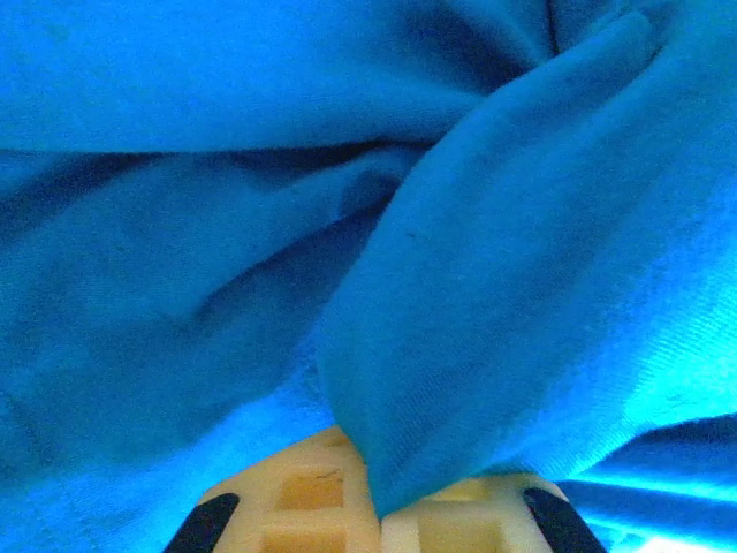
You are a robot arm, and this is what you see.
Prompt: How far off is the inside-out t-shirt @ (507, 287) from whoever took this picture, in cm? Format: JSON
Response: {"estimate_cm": 8.4}

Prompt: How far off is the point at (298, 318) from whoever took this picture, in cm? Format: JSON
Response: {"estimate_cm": 12.0}

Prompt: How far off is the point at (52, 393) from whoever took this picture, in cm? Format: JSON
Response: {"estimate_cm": 10.6}

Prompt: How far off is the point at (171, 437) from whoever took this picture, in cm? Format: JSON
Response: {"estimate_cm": 11.4}

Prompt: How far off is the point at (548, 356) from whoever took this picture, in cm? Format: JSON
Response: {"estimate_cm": 7.4}

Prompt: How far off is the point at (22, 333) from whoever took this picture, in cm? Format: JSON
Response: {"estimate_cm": 10.2}

